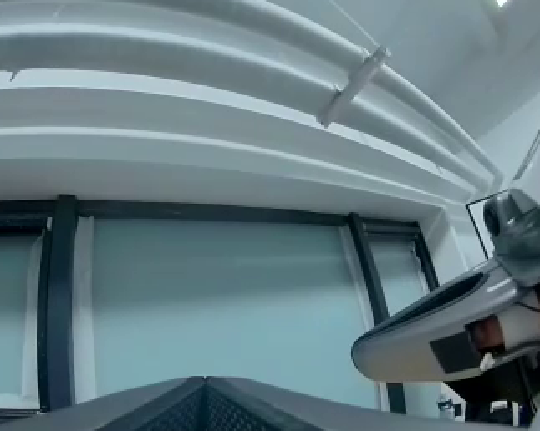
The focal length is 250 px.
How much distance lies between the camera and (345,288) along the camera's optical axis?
149.7 centimetres

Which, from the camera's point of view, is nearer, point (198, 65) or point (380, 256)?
point (198, 65)

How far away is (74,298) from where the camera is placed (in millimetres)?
751

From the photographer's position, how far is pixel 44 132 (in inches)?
26.57

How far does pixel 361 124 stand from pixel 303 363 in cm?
121.4

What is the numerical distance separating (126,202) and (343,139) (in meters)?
1.153

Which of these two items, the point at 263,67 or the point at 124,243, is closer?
the point at 263,67

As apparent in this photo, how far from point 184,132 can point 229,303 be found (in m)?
0.776

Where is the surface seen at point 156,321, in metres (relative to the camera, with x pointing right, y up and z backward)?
(-0.452, -0.432, -0.890)

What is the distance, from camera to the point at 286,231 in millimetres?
1466

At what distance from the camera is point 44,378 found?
516 millimetres

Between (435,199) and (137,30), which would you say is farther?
(435,199)

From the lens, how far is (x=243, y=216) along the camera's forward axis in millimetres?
1313

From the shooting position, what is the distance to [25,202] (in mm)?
757

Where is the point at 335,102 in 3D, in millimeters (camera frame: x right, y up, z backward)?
(299, 499, -1115)

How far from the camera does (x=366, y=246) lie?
5.408 ft

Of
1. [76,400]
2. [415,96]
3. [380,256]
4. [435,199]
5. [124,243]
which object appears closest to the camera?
[76,400]

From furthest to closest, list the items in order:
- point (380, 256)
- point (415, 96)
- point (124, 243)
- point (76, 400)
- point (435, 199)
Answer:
point (435, 199)
point (380, 256)
point (415, 96)
point (124, 243)
point (76, 400)

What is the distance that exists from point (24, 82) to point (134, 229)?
2.457 ft

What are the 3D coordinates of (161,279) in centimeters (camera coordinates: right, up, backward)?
(-46.1, -27.4, -98.2)

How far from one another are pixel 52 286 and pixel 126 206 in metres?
0.474

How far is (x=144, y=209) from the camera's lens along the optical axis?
1.051 meters

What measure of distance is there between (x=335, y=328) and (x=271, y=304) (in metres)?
0.421
